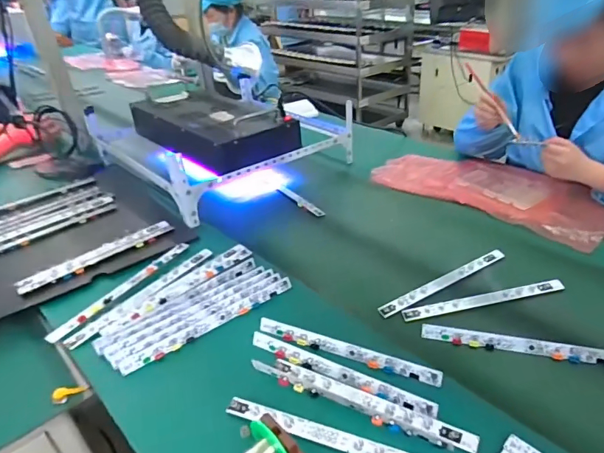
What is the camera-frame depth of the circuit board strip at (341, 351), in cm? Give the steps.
Edges: (259, 324), (442, 380)
Physical span across the view ≈ 28.5 cm
Span in pixels = sqrt((442 - 259)^2 + (380 - 324)^2) = 191 px
Focal length ≈ 430 px
Distance from the camera = focal length * physical span / span in pixels = 430 * 28.5 / 191 = 64.2 cm
